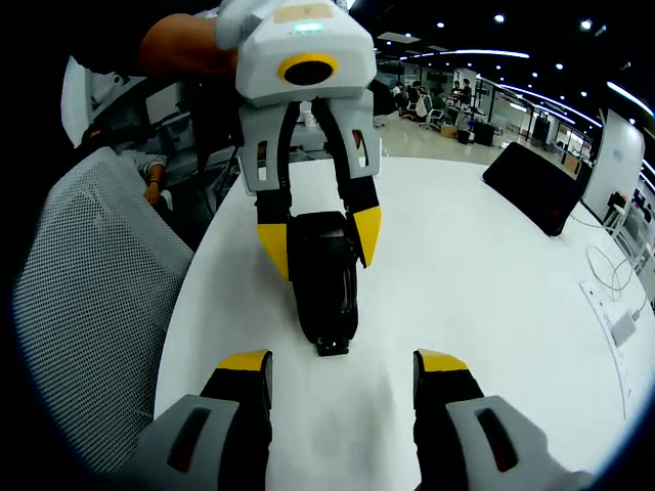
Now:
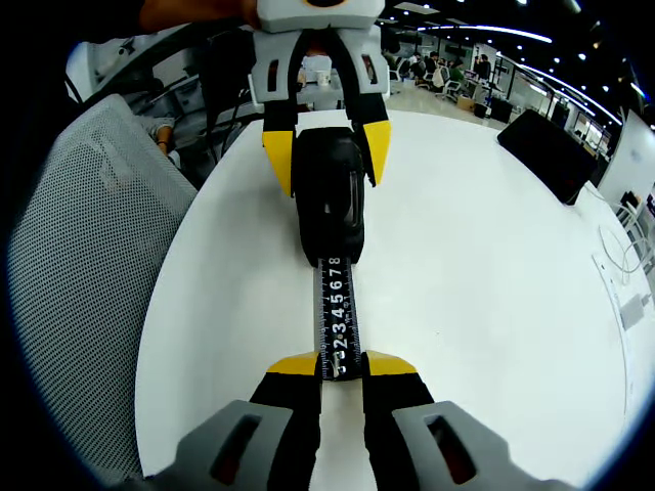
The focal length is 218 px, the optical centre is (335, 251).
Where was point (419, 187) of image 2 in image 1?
[407, 245]
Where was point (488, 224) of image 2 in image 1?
[474, 275]
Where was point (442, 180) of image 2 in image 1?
[429, 234]
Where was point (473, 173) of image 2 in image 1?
[459, 220]
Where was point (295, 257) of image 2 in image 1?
[295, 330]
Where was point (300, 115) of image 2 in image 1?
[289, 164]
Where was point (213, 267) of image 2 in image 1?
[218, 333]
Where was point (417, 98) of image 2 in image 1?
[401, 129]
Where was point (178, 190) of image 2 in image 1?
[175, 252]
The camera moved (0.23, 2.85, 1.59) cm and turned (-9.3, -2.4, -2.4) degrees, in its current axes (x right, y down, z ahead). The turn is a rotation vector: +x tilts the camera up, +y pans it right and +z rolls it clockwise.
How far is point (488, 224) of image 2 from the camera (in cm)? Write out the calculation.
Same point in image 1: (474, 275)
Lens distortion: too large to triangulate
Depth ≈ 18.7 cm
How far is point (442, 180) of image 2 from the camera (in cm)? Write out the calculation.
Same point in image 1: (429, 234)
Lens distortion: too large to triangulate
Depth ≈ 23.2 cm
